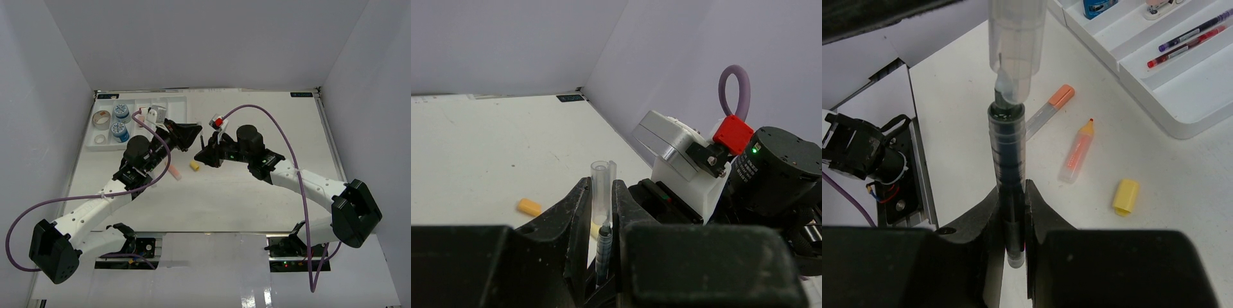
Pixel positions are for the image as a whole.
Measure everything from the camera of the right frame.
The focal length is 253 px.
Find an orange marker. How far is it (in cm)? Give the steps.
Position in the image: (1077, 151)
Endpoints: (1065, 182), (1092, 118)
Size in the image = sqrt((1092 - 1065)^2 + (182 - 118)^2) = 69 px
Actual size: about 10.4 cm
Depth = focal length * actual size / size in the image = 253 * 10.4 / 69 = 38.1 cm
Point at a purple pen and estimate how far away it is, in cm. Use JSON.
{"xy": [1195, 31], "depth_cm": 37.1}
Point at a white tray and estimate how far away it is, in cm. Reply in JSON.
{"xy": [1208, 77], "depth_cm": 34.6}
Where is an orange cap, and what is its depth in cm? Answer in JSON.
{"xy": [1062, 97], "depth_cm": 40.1}
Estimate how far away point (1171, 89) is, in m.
0.358
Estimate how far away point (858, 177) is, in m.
0.384
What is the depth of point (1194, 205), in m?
0.293
